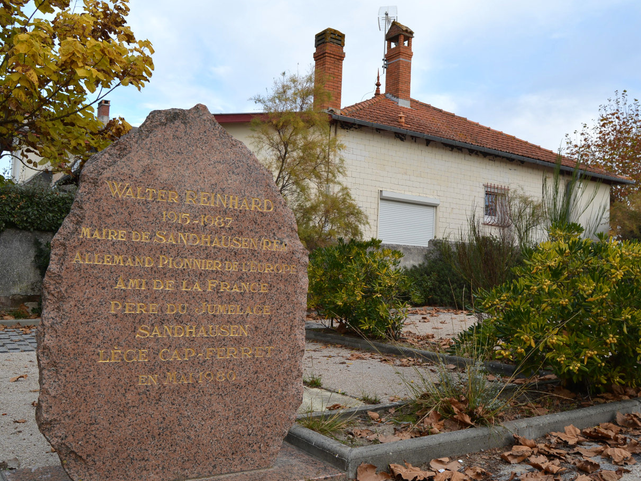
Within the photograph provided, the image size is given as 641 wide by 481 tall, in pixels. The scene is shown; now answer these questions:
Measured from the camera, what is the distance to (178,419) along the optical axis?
3391 millimetres

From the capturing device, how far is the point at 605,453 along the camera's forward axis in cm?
403

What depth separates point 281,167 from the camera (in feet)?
47.2

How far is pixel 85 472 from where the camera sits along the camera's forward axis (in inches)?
125

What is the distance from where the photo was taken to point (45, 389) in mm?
3055

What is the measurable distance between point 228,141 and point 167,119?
1.27 ft

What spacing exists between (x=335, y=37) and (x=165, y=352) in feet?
54.5

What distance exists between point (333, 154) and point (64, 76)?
781cm

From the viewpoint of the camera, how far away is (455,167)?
19.8 meters

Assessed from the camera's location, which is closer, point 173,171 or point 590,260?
point 173,171

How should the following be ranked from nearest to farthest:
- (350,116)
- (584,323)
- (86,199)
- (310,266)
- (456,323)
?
(86,199)
(584,323)
(310,266)
(456,323)
(350,116)

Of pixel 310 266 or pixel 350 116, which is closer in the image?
pixel 310 266

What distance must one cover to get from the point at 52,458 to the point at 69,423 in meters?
0.98

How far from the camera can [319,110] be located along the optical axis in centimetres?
1473

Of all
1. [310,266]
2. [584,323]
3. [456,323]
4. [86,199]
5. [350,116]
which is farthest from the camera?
[350,116]

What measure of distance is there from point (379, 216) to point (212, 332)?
14736 mm

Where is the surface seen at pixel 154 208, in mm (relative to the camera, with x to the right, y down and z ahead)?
(-946, -182, 3418)

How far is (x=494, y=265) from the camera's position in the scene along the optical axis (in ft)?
27.0

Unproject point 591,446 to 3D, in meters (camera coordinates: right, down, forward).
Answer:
(1.96, 1.49, 4.27)

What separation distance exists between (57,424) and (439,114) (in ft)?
67.0

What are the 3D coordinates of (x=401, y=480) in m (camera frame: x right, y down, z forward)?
(0.49, 1.46, 3.61)

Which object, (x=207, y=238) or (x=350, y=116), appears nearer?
(x=207, y=238)

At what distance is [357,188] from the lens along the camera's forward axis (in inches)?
690
